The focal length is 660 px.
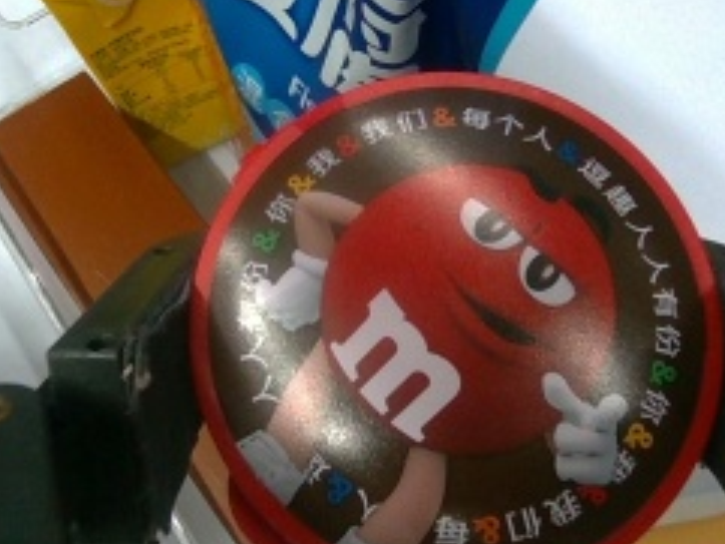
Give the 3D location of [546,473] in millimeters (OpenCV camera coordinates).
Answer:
(22, 24, 79)

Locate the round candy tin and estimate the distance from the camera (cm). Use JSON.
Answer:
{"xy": [452, 335], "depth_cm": 8.2}

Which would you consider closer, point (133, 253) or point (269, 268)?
point (269, 268)

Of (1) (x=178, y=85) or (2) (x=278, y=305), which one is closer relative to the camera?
(2) (x=278, y=305)

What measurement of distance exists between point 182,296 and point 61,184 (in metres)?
0.169

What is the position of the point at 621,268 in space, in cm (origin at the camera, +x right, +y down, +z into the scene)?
(3.3, 0.0, 8.2)

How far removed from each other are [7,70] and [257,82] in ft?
0.680

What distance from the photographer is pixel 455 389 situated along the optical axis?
3.19 inches

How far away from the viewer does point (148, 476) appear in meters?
0.072

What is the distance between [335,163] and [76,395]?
41 millimetres

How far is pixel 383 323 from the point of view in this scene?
0.082 m

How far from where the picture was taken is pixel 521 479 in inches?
3.11

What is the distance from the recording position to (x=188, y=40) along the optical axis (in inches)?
9.18

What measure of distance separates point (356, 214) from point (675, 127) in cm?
25.6

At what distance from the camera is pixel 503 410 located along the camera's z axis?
0.080 m

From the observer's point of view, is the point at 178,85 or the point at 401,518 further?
the point at 178,85

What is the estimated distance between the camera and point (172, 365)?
79 millimetres

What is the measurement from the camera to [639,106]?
29.4 centimetres
